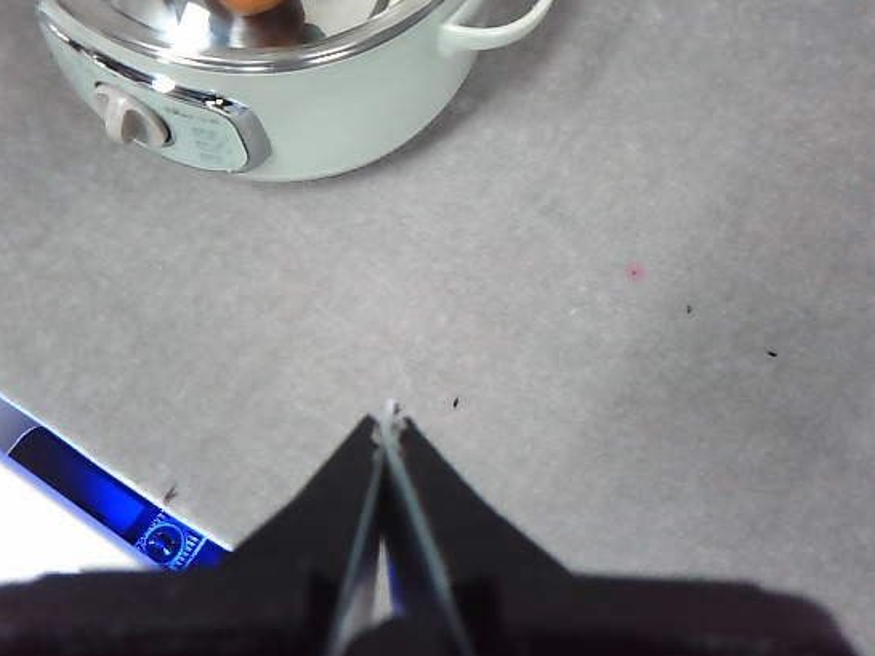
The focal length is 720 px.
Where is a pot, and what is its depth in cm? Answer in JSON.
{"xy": [306, 90], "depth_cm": 32.4}
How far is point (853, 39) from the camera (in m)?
0.47
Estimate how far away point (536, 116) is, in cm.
45.5
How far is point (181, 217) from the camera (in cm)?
43.1
